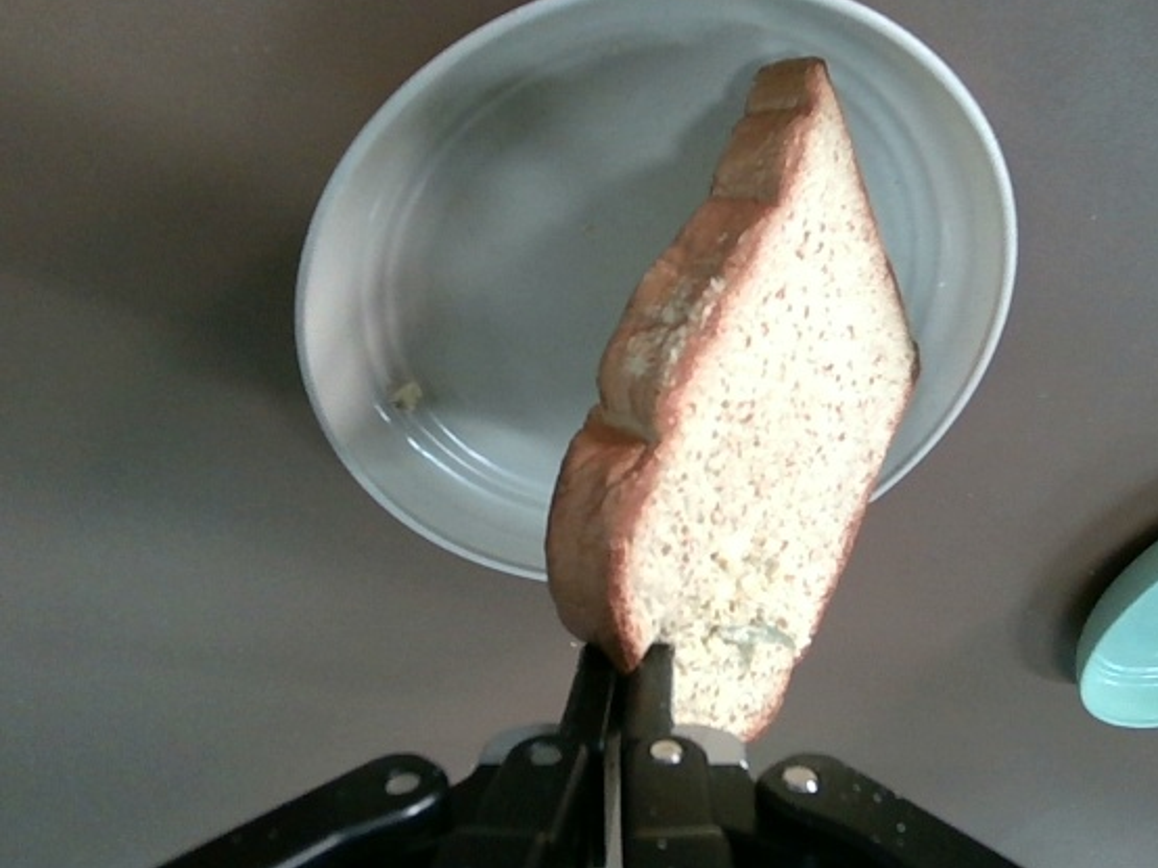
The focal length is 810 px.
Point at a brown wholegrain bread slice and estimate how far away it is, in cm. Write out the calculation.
Position in the image: (759, 364)
Endpoints: (654, 641), (848, 138)
Span in the image = sqrt((848 - 654)^2 + (641 - 138)^2) = 539 px
Actual span: about 11.0 cm
Depth = focal length * actual span / span in the image = 810 * 11.0 / 539 = 16.5 cm
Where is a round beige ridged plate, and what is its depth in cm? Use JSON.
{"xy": [490, 222], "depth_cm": 21.1}
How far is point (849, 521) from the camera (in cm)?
19.3
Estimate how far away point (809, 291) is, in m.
0.16
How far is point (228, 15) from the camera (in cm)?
17.7
